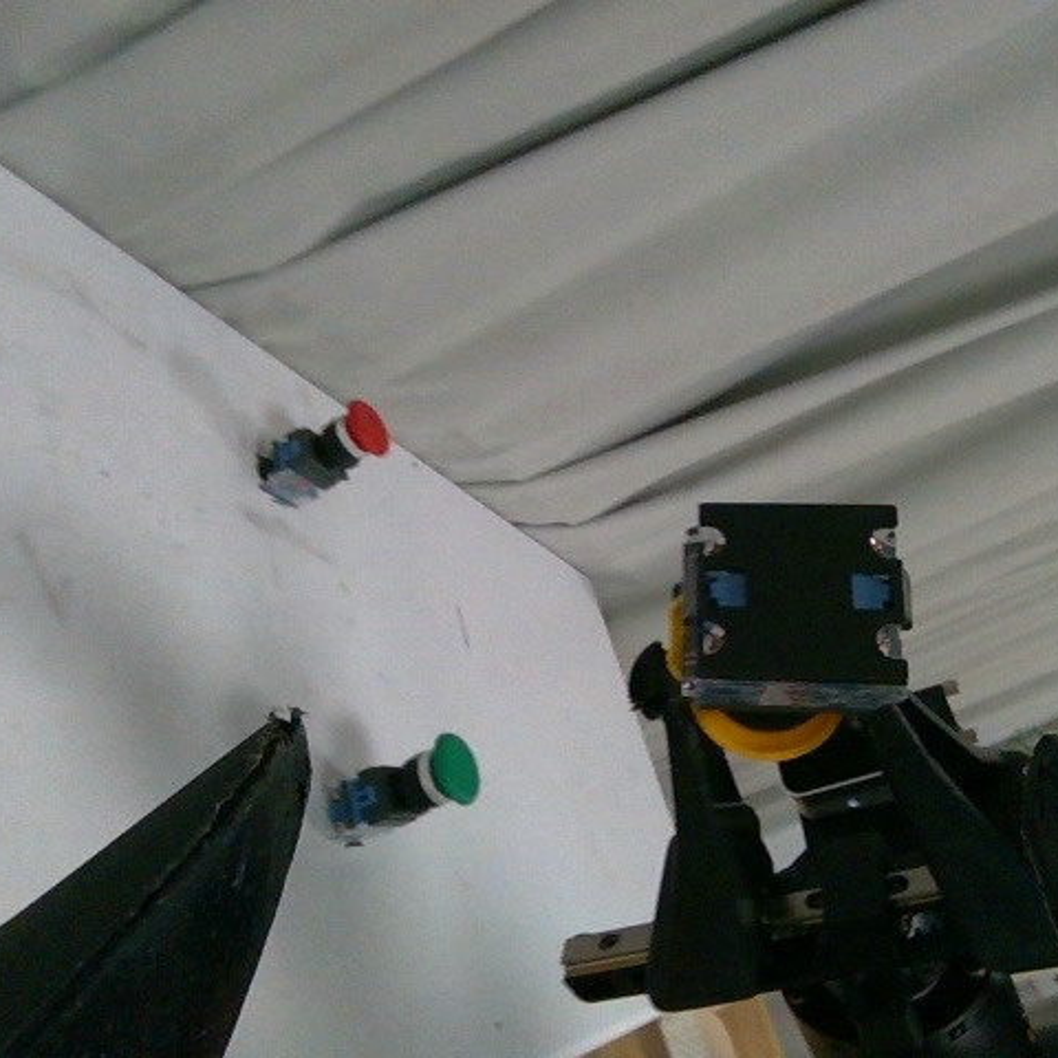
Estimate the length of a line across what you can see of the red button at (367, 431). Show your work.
Physical size ≈ 3.5 cm
Edge pixels: (349, 403), (382, 453)
Apparent size = √((382 - 349)² + (453 - 403)²) = 60 px
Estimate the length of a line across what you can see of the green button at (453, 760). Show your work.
Physical size ≈ 3.5 cm
Edge pixels: (450, 734), (460, 804)
Apparent size = √((460 - 450)² + (804 - 734)²) = 71 px
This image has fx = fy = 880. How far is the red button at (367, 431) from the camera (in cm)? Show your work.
Distance from the camera = focal length · physical size / apparent size = 880 · 3.5 / 60 = 51.3 cm
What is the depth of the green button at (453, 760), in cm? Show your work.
Distance from the camera = focal length · physical size / apparent size = 880 · 3.5 / 71 = 43.4 cm
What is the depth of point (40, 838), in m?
0.307
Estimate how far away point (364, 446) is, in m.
0.525
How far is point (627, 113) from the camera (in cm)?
47.7
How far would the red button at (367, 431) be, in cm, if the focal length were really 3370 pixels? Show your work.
Distance from the camera = focal length · physical size / apparent size = 3370 · 3.5 / 60 = 196.6 cm
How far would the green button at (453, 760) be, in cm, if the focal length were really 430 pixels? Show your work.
Distance from the camera = focal length · physical size / apparent size = 430 · 3.5 / 71 = 21.2 cm
